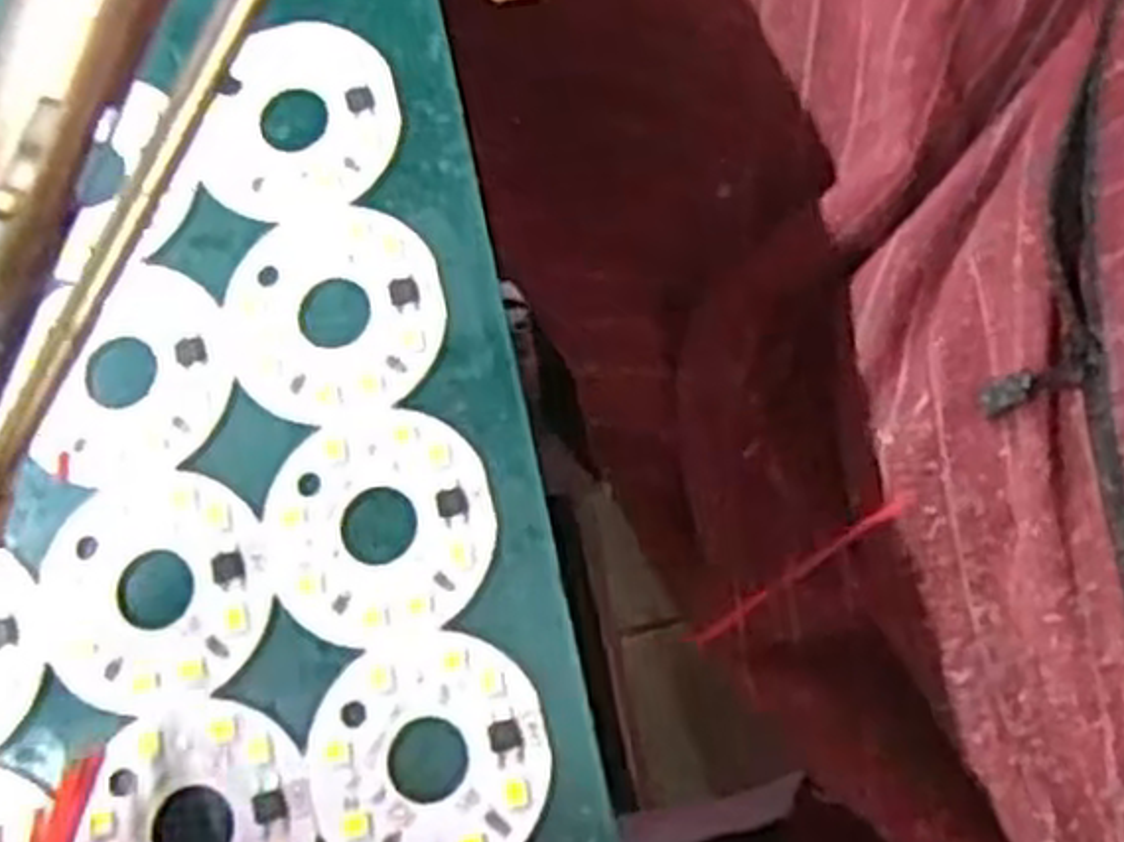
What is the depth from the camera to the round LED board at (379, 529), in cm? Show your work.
Edges: (380, 414), (379, 640)
Physical size parallel to the image plane ≈ 3.1 cm
Apparent size = √((380 - 379)² + (640 - 414)²) = 226 px
Focal length ≈ 1380 px
Distance = focal length × physical size / apparent size = 1380 × 3.1 / 226 = 18.9 cm
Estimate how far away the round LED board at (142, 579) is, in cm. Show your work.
Edges: (141, 477), (139, 715)
Physical size parallel to the image plane ≈ 3.2 cm
Apparent size = √((141 - 139)² + (715 - 477)²) = 238 px
Distance = focal length × physical size / apparent size = 1380 × 3.2 / 238 = 18.6 cm
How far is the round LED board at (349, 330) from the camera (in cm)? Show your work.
Edges: (223, 316), (448, 316)
Physical size parallel to the image plane ≈ 3.2 cm
Apparent size = 448 - 223 = 225 px
Distance = focal length × physical size / apparent size = 1380 × 3.2 / 225 = 19.6 cm
